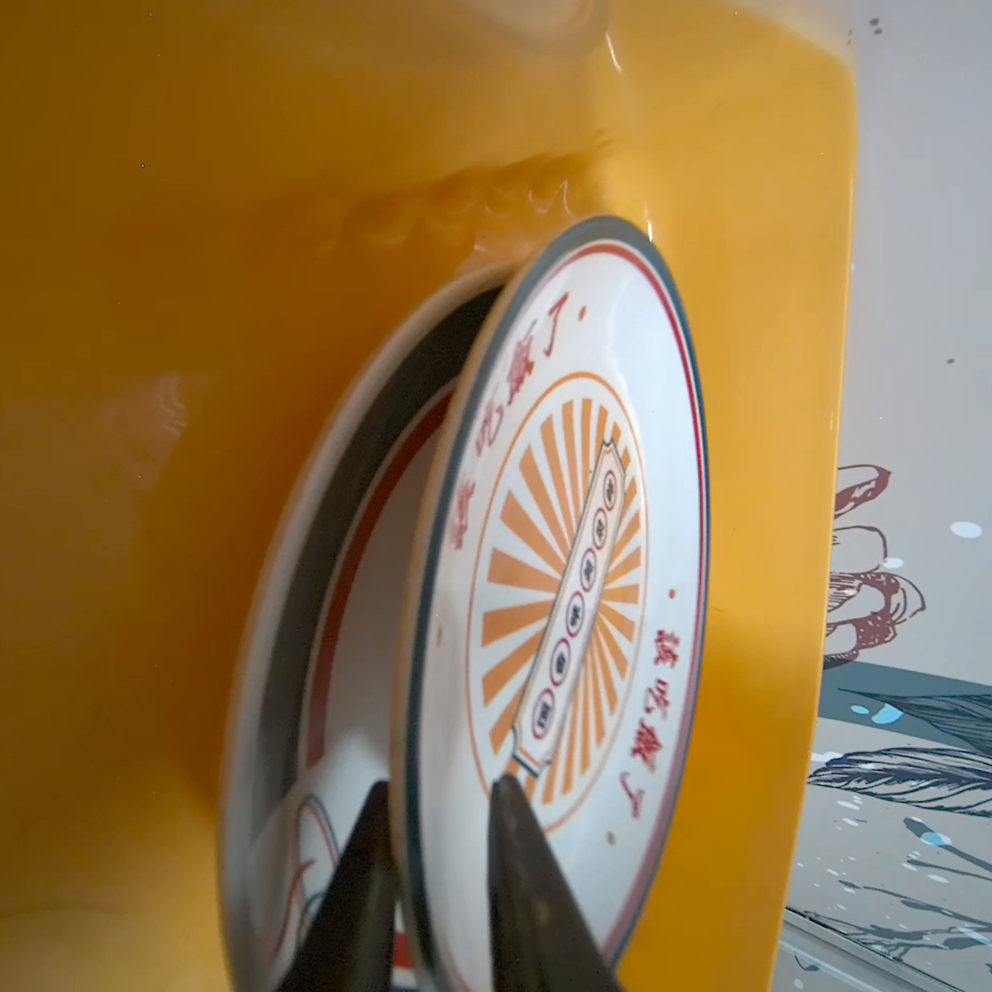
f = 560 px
From fingertips to the plate at (554, 622), what's the distance? Tell me briefly. Looks like 53 mm.
